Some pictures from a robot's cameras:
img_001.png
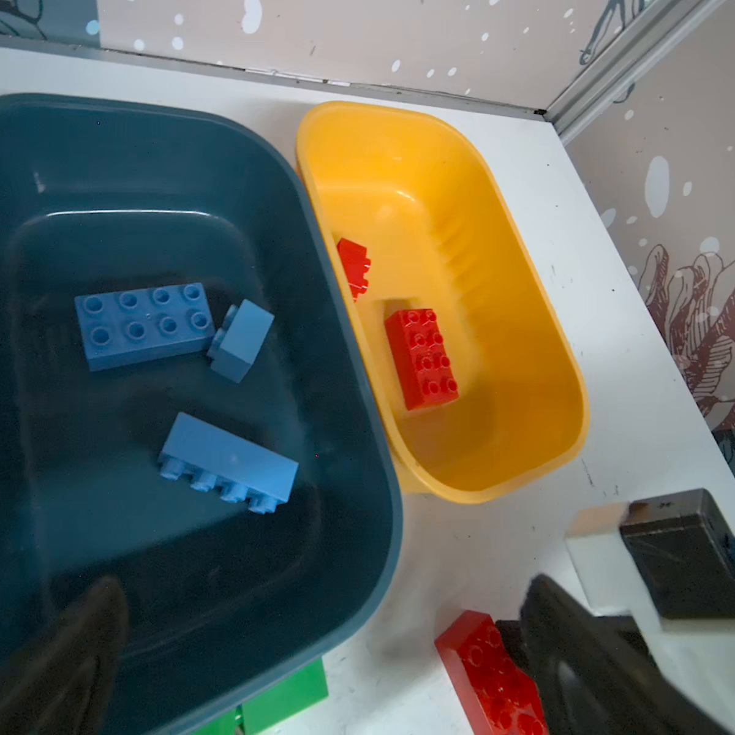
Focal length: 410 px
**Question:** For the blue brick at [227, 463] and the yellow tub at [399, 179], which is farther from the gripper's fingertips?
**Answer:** yellow tub

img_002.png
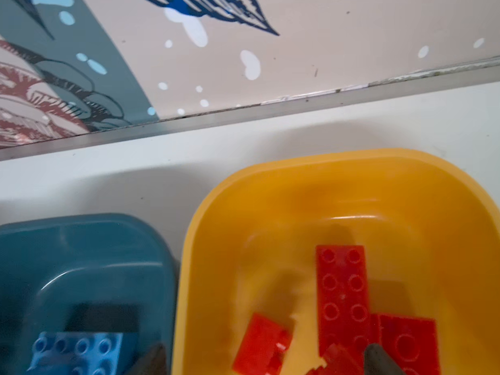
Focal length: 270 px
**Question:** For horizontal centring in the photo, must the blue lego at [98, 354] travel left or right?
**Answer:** right

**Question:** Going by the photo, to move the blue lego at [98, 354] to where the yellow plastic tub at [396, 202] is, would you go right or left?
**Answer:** right

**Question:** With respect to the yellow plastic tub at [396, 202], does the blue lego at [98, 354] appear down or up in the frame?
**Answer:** down

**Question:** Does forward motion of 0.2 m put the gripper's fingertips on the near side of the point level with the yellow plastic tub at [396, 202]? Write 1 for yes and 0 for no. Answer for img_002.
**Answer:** 0

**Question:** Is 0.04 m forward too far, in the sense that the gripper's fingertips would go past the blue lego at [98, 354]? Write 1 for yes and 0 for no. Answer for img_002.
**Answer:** 0

